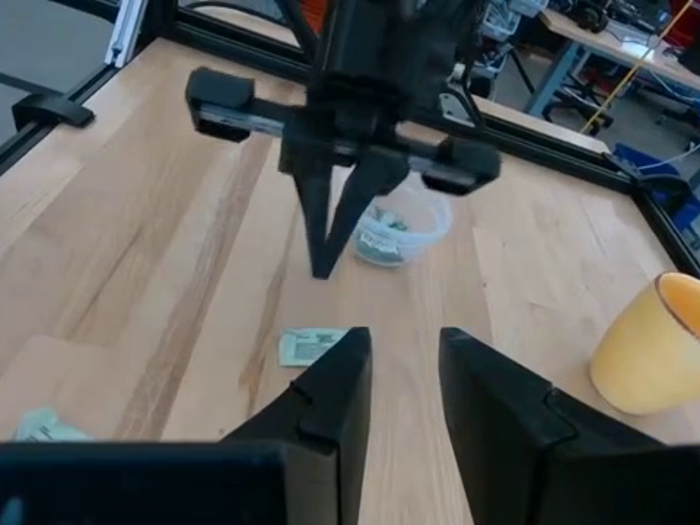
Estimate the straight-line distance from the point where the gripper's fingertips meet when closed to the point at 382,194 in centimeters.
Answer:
17.7

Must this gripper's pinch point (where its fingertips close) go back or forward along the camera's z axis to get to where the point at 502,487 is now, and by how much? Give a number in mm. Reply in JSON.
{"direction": "back", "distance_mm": 39}

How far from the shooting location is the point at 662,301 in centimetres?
33.6

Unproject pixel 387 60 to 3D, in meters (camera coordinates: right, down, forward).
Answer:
(0.018, -0.099, 0.231)

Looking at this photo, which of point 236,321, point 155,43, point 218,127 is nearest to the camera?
point 218,127

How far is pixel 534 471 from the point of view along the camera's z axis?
0.196ft

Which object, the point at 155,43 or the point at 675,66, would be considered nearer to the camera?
the point at 155,43

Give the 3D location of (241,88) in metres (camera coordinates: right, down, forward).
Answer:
(-0.057, -0.092, 0.250)

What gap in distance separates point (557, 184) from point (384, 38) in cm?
53.1

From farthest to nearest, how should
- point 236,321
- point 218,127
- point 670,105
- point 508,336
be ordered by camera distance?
point 670,105, point 508,336, point 236,321, point 218,127

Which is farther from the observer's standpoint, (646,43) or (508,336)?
(646,43)

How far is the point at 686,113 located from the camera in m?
4.686

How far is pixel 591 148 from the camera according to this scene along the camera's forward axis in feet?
2.548

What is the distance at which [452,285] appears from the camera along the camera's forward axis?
1.446ft

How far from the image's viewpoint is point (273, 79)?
0.625 metres

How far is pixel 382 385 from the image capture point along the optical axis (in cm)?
33.7

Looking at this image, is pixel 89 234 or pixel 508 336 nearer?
pixel 89 234

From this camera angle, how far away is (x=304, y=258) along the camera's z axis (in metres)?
0.405

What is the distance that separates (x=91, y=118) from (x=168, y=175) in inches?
4.04

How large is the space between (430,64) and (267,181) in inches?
10.36

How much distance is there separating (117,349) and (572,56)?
2768mm

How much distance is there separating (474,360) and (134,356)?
266 mm

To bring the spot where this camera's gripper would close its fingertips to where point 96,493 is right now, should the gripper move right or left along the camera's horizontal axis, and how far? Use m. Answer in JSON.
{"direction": "left", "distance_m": 0.032}

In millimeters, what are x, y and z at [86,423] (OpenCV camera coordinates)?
(-145, 89, 259)

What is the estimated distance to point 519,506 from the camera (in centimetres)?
6.4

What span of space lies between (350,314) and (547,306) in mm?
214

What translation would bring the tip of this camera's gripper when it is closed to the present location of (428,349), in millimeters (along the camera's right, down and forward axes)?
(50, 50, 266)
